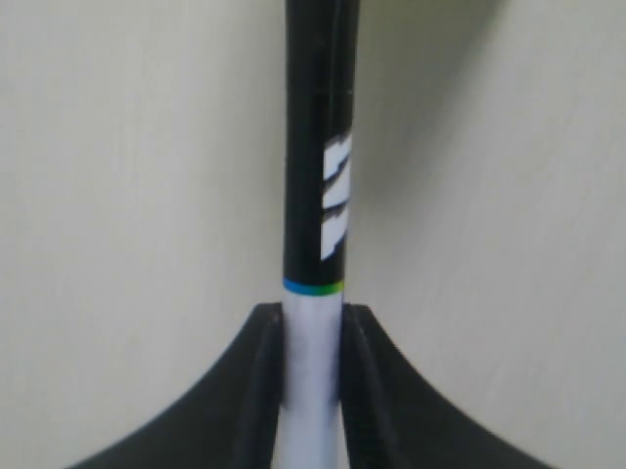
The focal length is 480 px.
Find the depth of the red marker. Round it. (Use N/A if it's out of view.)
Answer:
N/A
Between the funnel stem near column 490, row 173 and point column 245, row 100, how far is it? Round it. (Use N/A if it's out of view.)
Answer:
N/A
What's the z-distance of point column 613, row 157 from the camera? Round it.
Answer:
About 5 inches
Out of point column 255, row 168 and the marker, which is closer in? (Use N/A if it's out of view.)
Answer:
The marker
